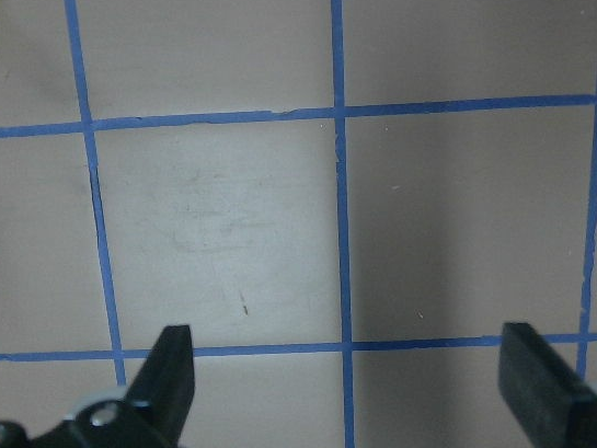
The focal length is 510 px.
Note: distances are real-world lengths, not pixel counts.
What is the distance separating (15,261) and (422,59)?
1.445ft

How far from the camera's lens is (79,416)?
0.321ft

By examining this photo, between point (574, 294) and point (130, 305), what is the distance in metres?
0.438

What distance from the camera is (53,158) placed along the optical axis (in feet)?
1.603

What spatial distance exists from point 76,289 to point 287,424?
255mm

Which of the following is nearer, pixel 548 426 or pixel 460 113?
pixel 548 426

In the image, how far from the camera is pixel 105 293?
0.511 m

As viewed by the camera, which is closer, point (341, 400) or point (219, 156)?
point (219, 156)

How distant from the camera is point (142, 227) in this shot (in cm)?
49.8

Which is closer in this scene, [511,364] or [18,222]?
[511,364]

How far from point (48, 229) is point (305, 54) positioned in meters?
0.301

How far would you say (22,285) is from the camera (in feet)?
1.680

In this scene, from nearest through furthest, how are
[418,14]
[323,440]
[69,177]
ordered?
1. [418,14]
2. [69,177]
3. [323,440]

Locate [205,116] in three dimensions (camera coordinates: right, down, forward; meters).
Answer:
(-0.088, -0.101, 0.476)

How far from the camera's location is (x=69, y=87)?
476mm

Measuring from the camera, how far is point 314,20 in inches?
18.07

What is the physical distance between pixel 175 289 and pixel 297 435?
0.646 feet

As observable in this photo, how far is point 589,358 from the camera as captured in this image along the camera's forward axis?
50.4 centimetres

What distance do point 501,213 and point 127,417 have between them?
45.1 centimetres

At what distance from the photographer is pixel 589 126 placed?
1.536 ft

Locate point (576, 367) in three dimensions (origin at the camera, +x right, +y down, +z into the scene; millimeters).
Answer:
(278, 144, 506)

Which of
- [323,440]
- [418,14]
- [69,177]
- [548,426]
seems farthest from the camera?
[323,440]

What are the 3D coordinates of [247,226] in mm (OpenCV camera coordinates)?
(-50, 2, 494)
